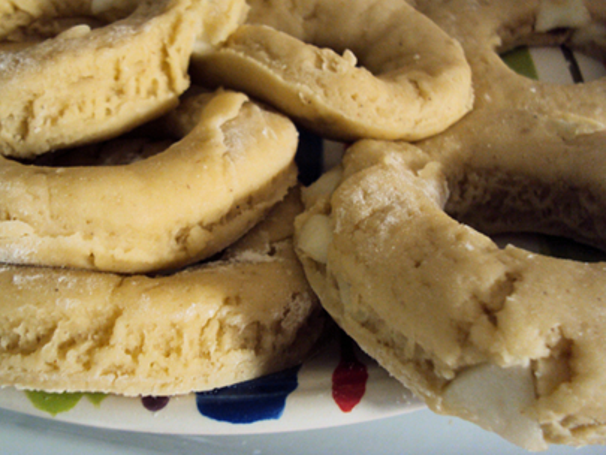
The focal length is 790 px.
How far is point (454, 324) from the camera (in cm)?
18.5
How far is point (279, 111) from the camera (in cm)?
24.5
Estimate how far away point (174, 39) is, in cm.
23.3
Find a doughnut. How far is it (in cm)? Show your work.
Position in the image: (353, 80)
Endpoints: (237, 29), (470, 95)
Apparent size = √((470 − 237)² + (95 − 29)²) = 242 px
Actual size ≈ 7.5 cm
Distance = focal length × actual size / apparent size = 790 × 7.5 / 242 = 24.5 cm
